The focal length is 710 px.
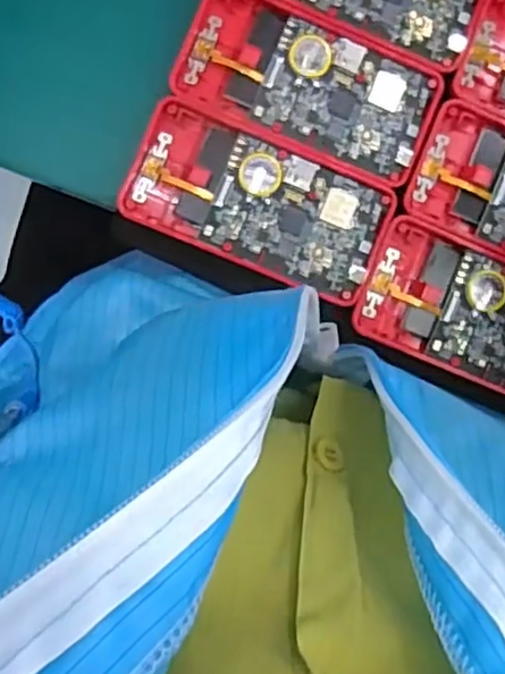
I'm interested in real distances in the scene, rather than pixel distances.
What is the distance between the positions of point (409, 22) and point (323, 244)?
0.388 ft

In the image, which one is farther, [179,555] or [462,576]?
[462,576]

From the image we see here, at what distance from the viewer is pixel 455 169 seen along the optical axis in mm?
340

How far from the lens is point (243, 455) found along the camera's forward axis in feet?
0.619

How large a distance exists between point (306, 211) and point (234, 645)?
0.650ft

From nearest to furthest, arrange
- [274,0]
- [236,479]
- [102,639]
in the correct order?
[102,639] < [236,479] < [274,0]

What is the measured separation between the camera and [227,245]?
0.340 m

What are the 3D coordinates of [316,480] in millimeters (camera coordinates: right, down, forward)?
(22, 48, 249)

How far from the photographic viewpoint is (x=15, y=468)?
0.243 metres

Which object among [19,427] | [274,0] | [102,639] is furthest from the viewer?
[274,0]

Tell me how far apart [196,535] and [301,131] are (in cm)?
21.9

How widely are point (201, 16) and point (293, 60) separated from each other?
4.9 cm

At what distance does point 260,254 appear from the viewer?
0.341m

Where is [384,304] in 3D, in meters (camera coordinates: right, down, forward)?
(0.065, -0.016, 0.346)

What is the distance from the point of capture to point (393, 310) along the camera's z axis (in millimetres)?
346

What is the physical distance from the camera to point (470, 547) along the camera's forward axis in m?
0.199

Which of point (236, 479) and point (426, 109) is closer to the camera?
point (236, 479)

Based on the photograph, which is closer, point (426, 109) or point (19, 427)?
point (19, 427)

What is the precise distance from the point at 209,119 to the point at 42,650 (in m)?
0.247

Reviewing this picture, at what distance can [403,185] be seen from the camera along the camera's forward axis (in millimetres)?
337

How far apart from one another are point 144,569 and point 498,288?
0.236 m

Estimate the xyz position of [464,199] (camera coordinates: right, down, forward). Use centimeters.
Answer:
(10.6, -6.9, 34.3)

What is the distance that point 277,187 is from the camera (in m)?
0.338
